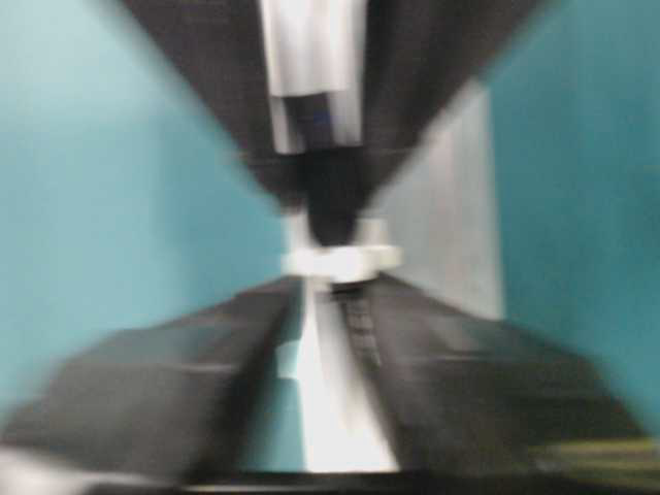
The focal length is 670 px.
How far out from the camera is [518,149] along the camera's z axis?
227mm

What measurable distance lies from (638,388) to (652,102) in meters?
0.10

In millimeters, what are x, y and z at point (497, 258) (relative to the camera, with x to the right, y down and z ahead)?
(58, 0, 228)

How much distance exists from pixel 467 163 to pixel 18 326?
0.506ft

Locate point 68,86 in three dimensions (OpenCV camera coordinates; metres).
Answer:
(-0.081, -0.054, 0.211)

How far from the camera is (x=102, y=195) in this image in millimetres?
215

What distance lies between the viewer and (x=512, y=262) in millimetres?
230

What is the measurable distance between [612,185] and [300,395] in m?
0.13

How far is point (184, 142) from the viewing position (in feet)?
0.71

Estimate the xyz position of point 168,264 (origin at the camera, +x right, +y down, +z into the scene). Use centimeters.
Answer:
(-5.1, 0.2, 21.8)

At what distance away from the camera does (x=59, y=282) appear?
0.706ft

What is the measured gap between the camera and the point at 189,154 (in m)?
0.22

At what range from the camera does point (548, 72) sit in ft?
0.74

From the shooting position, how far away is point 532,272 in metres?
0.23

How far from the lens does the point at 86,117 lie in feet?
0.70

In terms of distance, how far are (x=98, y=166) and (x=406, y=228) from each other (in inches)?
3.97

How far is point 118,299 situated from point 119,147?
0.05 metres

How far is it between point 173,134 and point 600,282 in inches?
6.05
